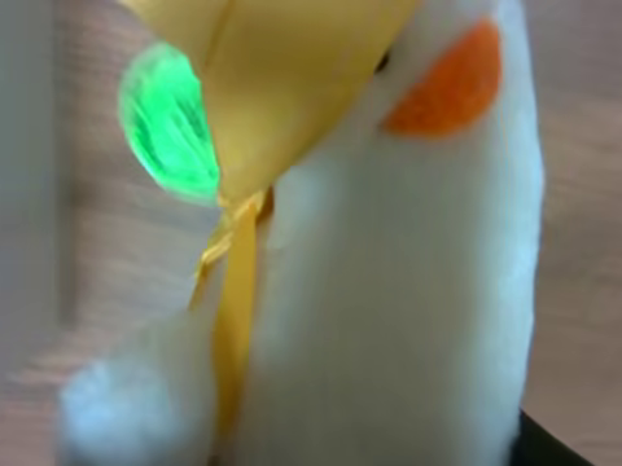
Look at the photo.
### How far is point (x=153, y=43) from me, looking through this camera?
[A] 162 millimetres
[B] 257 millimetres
[A] 162 millimetres

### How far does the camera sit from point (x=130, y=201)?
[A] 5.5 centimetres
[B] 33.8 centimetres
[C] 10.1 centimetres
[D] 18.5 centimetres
[D] 18.5 centimetres

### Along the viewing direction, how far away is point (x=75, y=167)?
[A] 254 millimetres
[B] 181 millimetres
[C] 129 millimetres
[B] 181 millimetres

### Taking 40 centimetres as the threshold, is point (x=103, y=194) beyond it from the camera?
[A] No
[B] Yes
[A] No

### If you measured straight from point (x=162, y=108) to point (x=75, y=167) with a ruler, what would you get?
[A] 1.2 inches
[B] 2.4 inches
[B] 2.4 inches

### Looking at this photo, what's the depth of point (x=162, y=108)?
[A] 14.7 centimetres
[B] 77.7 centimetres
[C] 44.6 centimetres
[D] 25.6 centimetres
[A] 14.7 centimetres

